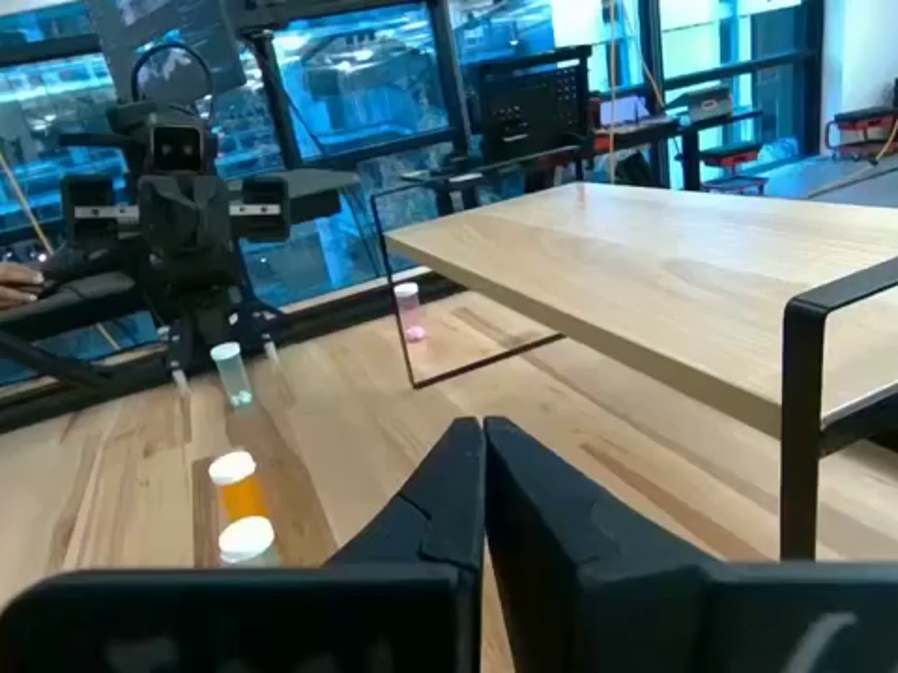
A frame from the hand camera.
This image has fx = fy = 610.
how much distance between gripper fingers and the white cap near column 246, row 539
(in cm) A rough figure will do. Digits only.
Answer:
23
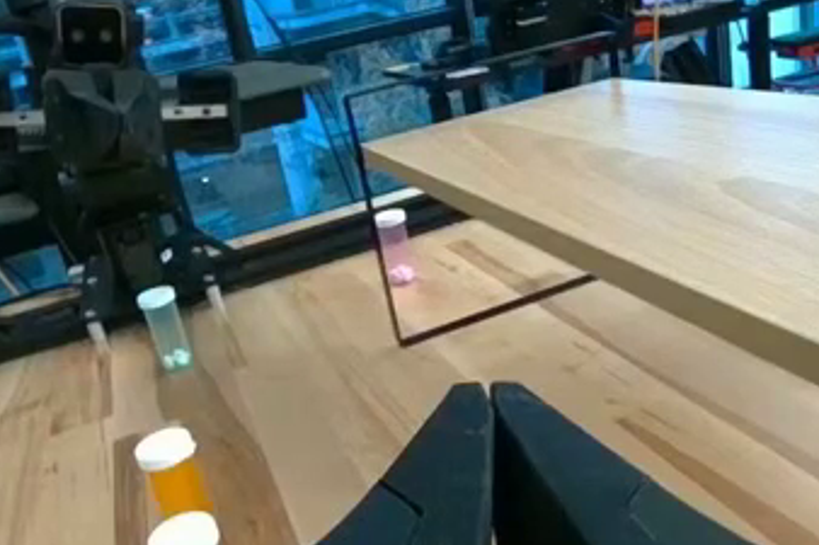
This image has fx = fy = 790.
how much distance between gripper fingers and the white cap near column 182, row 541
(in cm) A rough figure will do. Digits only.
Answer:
23
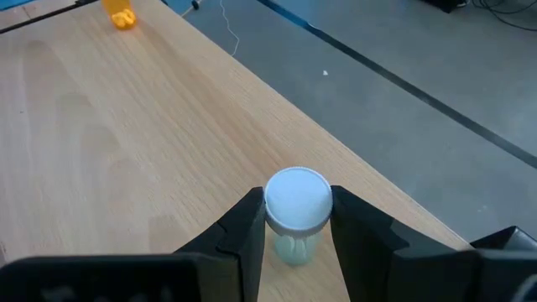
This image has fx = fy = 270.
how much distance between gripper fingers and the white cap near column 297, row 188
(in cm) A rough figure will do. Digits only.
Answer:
1
